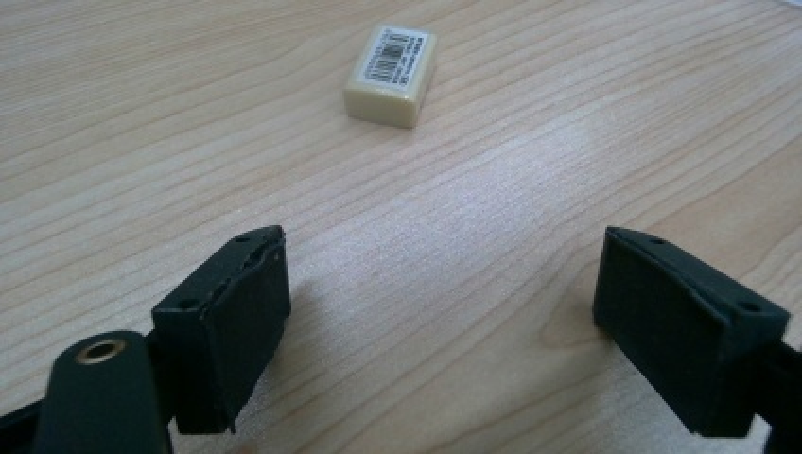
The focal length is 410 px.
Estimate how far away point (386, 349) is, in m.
0.100
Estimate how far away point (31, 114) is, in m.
0.135
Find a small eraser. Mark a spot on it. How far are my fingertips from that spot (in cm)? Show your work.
Where the fingertips would meet: pixel (436, 254), depth ≈ 11.4 cm
Small eraser: pixel (394, 70), depth ≈ 12.6 cm
Forward = object depth - fingertip depth = 12.6 - 11.4 = 1.2 cm
Right of the fingertips ≈ -1.2 cm
Down from the fingertips ≈ -5.6 cm
Total distance = sqrt(forward^2 + right^2 + down^2) = sqrt(1.2^2 + (-1.2)^2 + (-5.6)^2) = 5.9 cm
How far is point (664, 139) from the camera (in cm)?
13.1
